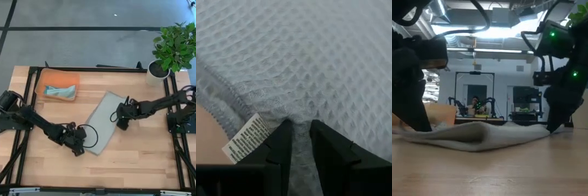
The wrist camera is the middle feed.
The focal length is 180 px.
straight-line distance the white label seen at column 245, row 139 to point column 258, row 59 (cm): 5.7
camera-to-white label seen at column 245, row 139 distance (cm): 11.4
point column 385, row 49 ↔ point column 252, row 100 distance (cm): 10.8
